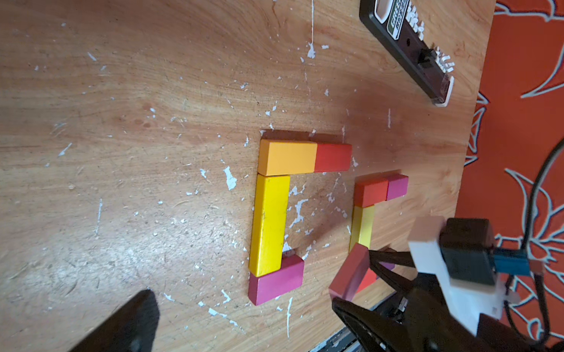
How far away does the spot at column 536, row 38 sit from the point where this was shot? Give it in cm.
55.5

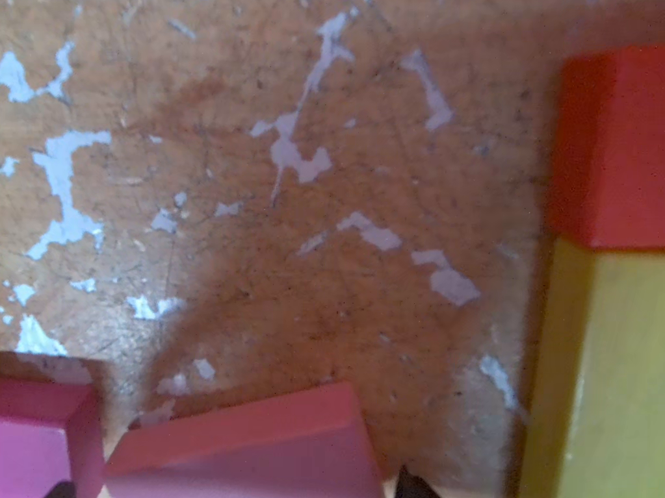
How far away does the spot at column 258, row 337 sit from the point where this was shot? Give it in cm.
10.0

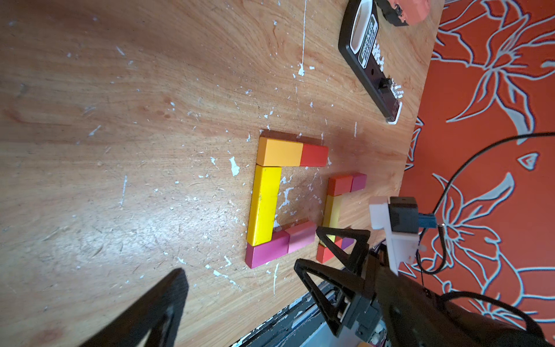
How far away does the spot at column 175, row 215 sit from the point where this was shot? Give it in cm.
17.6

